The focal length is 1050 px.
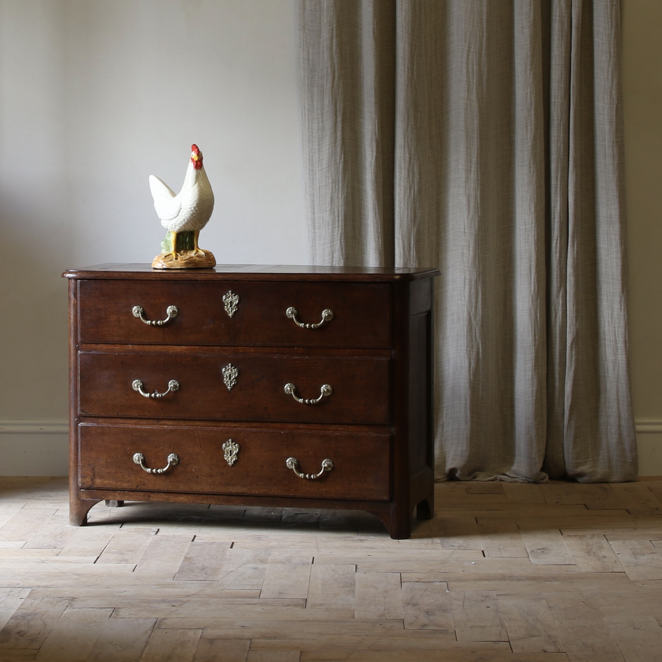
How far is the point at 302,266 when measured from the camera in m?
3.27

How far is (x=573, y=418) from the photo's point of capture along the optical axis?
343cm

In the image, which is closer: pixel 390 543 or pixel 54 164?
pixel 390 543

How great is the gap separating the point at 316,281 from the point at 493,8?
1.19 m

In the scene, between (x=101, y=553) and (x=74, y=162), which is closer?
(x=101, y=553)

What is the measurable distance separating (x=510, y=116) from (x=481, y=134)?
120mm

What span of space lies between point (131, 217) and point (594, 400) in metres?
1.63

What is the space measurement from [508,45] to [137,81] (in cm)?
123

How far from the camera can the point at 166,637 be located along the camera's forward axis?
213 cm

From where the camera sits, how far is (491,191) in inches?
135

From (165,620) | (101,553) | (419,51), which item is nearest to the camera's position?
(165,620)

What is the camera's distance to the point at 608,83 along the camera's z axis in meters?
3.32

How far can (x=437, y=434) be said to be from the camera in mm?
3484

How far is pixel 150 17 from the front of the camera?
3.42 metres

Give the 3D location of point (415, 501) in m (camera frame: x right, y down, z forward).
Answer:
(0.23, 0.46, 2.92)

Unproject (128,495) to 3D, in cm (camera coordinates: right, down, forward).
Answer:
(-56, 45, 292)

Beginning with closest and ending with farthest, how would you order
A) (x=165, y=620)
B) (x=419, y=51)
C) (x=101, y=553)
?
(x=165, y=620) < (x=101, y=553) < (x=419, y=51)

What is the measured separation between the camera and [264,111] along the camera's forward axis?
3459mm

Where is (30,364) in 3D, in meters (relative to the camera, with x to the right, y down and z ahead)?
(-1.02, 0.12, 3.53)

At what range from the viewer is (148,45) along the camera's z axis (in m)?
3.43

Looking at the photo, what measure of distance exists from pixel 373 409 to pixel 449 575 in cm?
48

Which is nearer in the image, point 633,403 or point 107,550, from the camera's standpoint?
point 107,550

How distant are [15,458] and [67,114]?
118 centimetres
